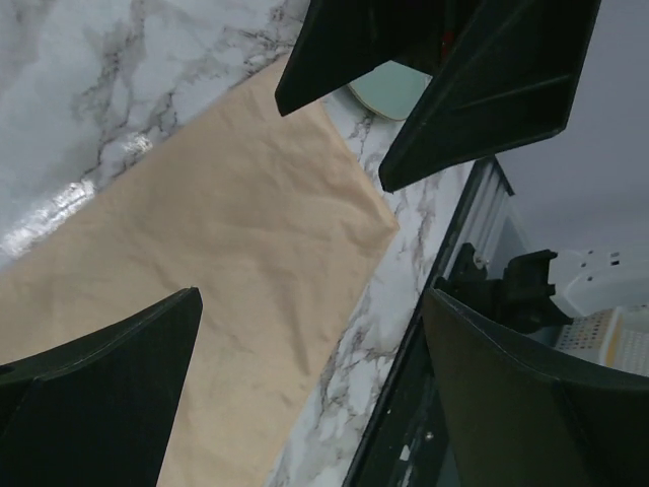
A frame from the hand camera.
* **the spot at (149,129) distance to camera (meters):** 0.304
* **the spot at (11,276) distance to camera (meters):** 0.233
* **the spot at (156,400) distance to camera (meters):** 0.111
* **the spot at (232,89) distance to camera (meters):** 0.361
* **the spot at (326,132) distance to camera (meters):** 0.439
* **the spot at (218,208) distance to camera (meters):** 0.334
